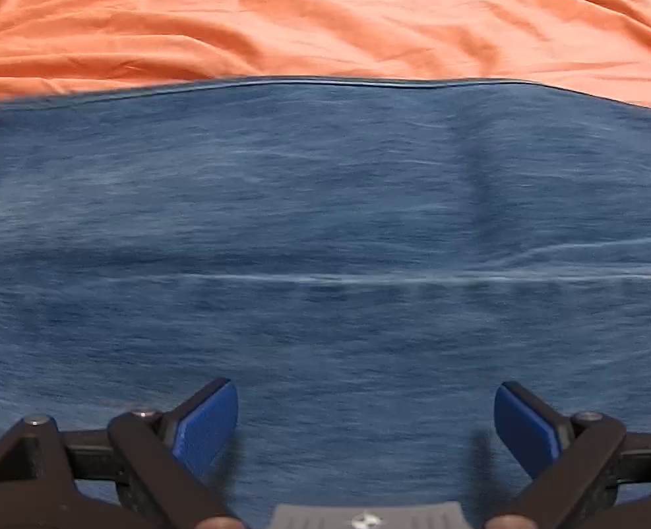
The spot at pixel column 199, row 445 and the spot at pixel column 212, row 177: which is further from the camera? Answer: the spot at pixel column 212, row 177
Is the camera closer to the spot at pixel column 134, row 16 than to the spot at pixel column 650, row 456? Answer: no
Report the depth value at the spot at pixel column 101, row 316. No need to be exact. Answer: 21 centimeters
